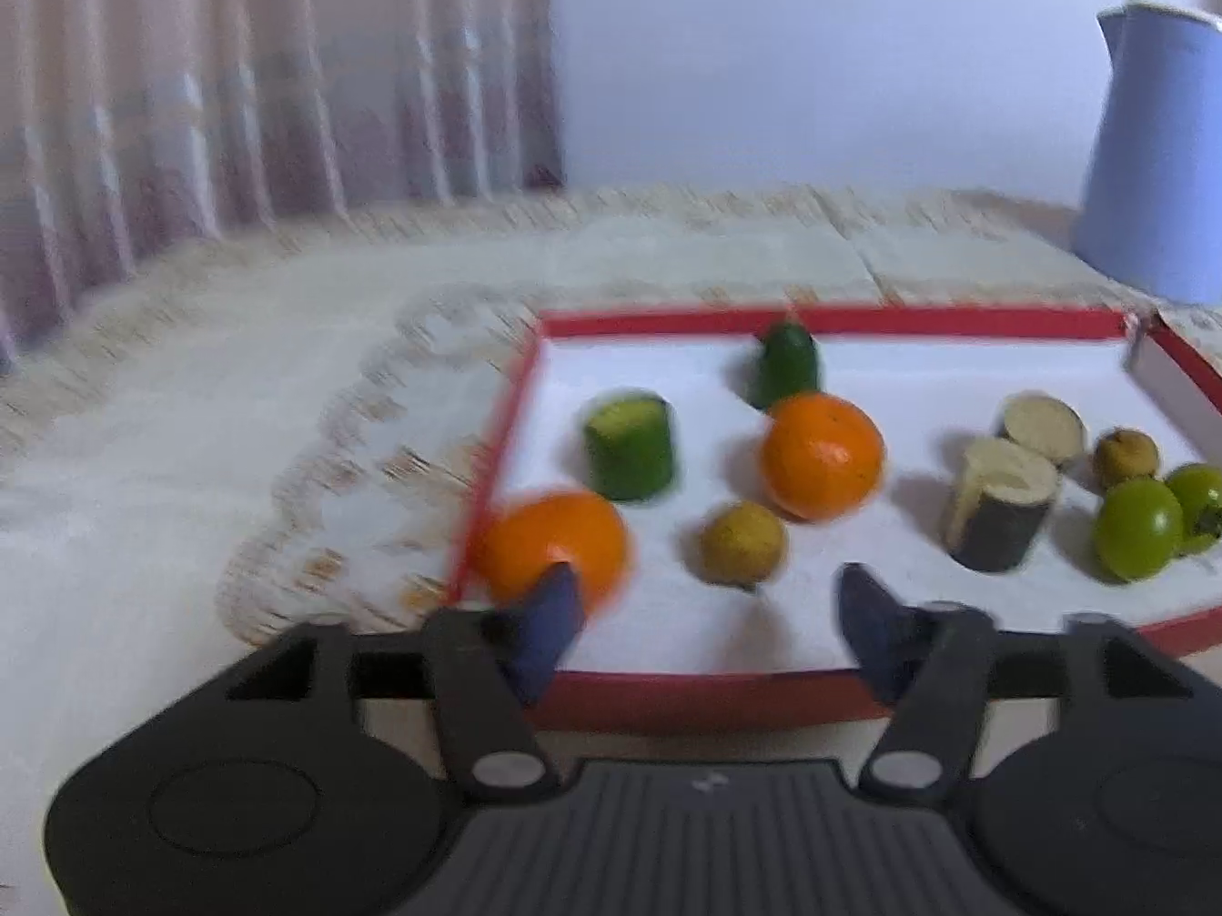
**Question:** Does the small yellow-brown round fruit at pixel (745, 542) appear to the left or to the right of the green tomato at pixel (1139, 522) in the frame?
**Answer:** left

**Question:** Hey, quick question: would the small yellow-brown round fruit at pixel (745, 542) be too wide for the gripper if the fingers open to 0.5 in? (Y/N)
**Answer:** Y

